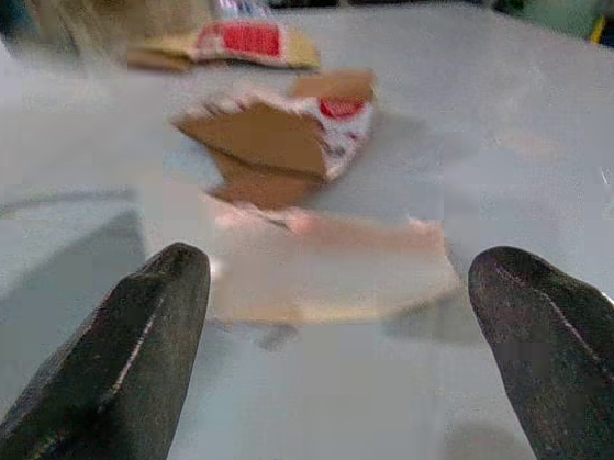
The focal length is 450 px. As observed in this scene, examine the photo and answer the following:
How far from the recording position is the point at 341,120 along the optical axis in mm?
303

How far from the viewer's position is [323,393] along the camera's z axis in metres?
0.16

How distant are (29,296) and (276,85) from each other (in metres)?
0.27

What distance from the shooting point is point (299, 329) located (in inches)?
7.06

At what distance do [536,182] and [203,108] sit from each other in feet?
0.74

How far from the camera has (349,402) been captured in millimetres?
157

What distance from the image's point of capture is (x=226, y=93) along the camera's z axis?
0.35 meters

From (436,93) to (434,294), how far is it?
27.4cm

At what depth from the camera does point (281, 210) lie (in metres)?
0.22

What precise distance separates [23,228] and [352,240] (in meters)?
0.15

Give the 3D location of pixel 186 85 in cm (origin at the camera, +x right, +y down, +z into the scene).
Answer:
(-9.6, -11.6, 35.8)

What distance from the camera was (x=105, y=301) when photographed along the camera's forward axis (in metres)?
0.07

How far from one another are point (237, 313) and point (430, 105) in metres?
0.28

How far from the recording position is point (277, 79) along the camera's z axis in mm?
390

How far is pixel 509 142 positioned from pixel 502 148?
0.056 ft

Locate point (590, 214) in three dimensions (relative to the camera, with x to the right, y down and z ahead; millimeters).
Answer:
(172, -9, 273)

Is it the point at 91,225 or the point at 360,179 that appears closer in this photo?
the point at 91,225

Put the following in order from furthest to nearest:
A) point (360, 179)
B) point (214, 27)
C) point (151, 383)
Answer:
point (214, 27) → point (360, 179) → point (151, 383)

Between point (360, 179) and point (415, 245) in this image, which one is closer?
point (415, 245)

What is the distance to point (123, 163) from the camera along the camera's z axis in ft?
0.84

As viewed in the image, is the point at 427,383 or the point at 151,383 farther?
the point at 427,383

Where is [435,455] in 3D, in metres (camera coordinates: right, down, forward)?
(0.042, 0.073, 0.145)

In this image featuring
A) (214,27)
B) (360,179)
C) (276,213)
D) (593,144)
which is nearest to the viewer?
(276,213)
